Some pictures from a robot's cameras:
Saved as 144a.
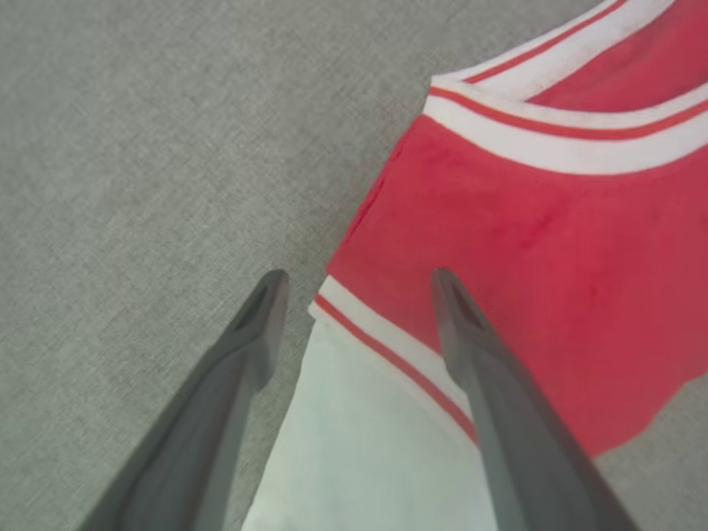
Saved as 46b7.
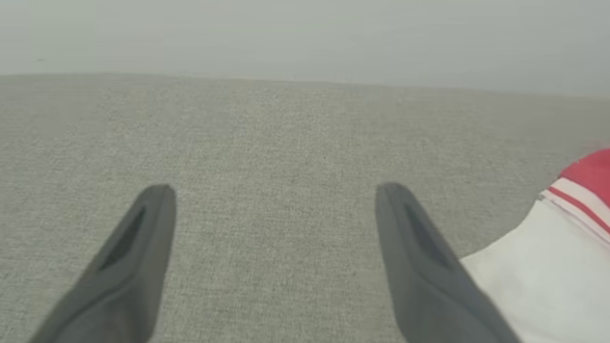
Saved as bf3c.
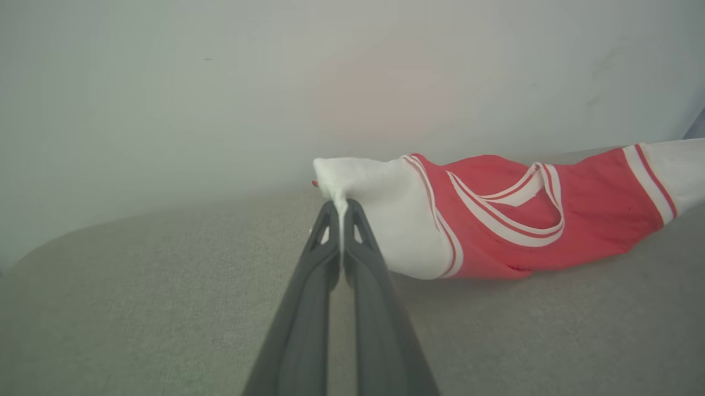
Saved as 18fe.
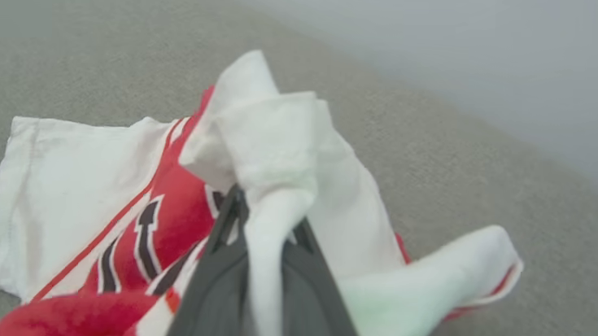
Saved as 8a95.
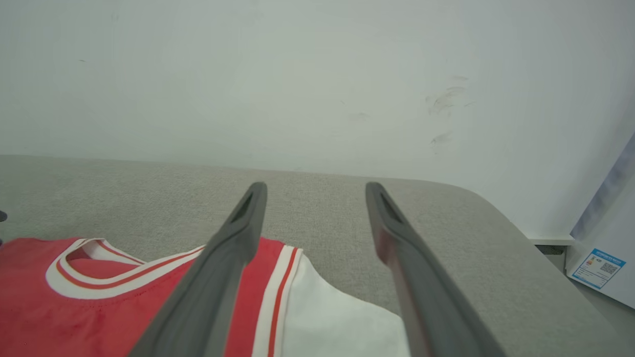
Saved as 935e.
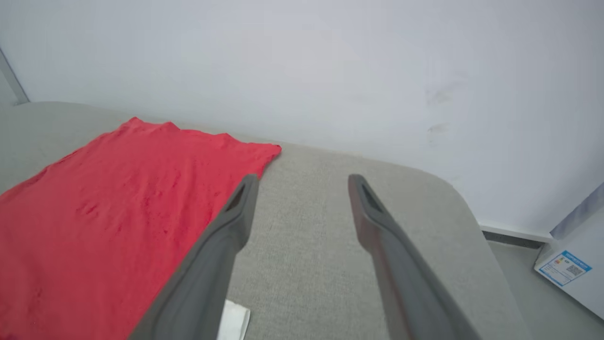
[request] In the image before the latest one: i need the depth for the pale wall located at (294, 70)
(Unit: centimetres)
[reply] Around 54.7 centimeters
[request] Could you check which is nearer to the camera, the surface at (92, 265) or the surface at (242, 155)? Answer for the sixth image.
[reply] The surface at (92, 265)
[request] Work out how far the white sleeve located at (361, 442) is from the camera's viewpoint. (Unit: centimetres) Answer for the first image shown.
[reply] Around 13.7 centimeters
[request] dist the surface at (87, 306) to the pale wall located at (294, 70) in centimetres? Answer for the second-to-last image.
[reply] Around 51.6 centimeters
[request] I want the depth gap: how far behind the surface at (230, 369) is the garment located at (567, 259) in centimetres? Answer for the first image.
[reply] Around 4.5 centimeters
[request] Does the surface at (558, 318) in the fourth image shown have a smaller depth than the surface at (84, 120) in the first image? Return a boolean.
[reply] False
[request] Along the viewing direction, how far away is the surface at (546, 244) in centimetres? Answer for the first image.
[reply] Around 11.8 centimeters
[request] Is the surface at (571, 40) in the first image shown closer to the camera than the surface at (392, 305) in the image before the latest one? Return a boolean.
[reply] True
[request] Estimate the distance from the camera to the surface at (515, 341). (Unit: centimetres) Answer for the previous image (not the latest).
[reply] Around 20.7 centimeters
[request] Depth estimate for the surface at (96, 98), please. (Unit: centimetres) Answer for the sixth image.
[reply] Around 77.8 centimeters
